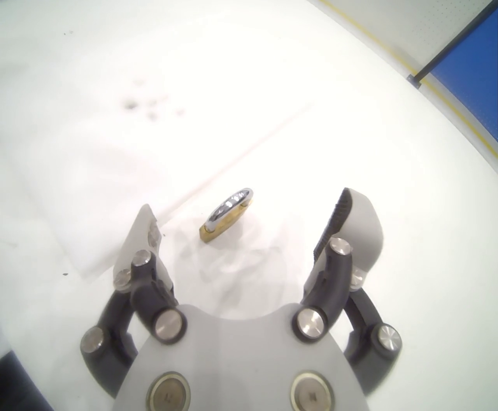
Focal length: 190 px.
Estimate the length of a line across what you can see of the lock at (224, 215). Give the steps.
True size ≈ 5.7 cm
Edge pixels: (201, 239), (251, 189)
Apparent size = √((251 - 201)² + (239 - 189)²) = 71 px
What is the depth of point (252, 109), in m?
0.213
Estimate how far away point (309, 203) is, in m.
0.187
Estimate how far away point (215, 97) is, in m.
0.208
